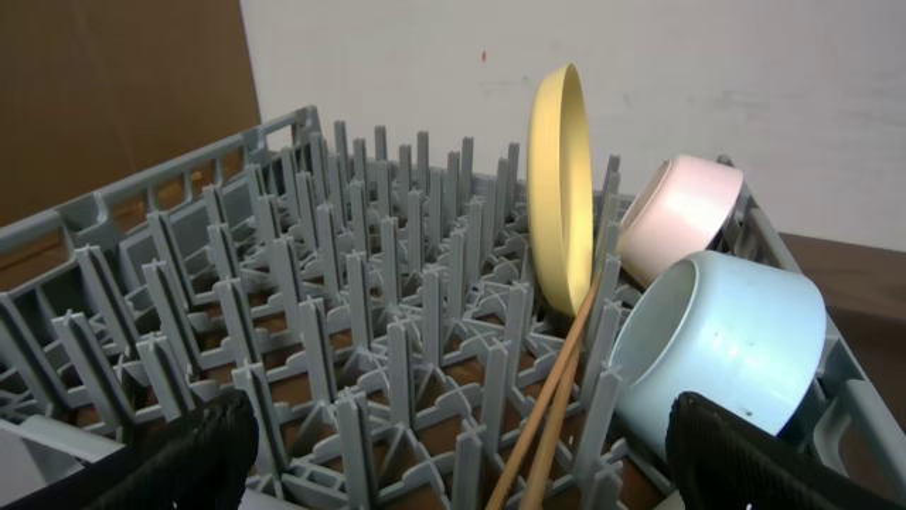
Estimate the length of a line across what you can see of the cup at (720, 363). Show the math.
Actual size ≈ 9.7 cm
Endpoints: (618, 336), (807, 386)
Size in the image = sqrt((807 - 618)^2 + (386 - 336)^2) = 196 px
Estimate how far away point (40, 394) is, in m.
0.28
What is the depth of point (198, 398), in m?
0.28
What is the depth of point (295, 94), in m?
0.67
